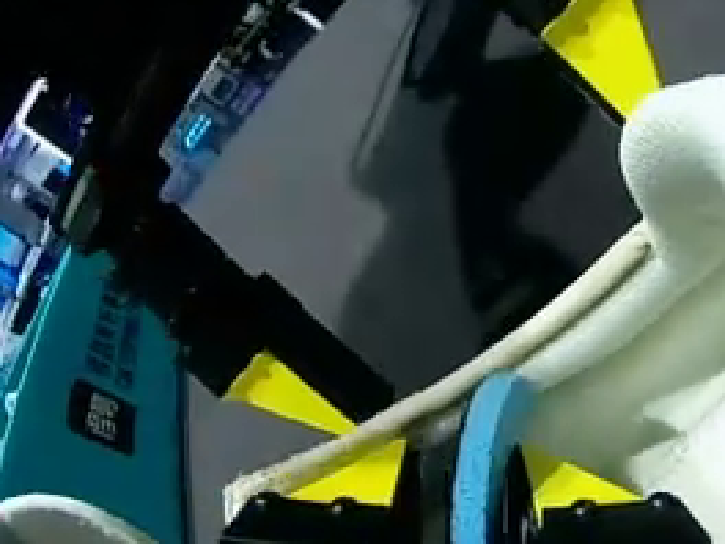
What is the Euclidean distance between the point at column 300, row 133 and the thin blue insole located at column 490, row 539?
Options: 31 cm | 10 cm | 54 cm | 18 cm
54 cm

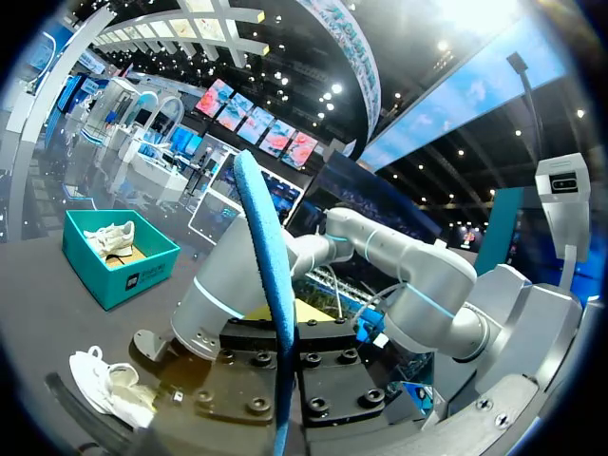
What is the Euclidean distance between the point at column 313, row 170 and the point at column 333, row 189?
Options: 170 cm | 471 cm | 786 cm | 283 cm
471 cm

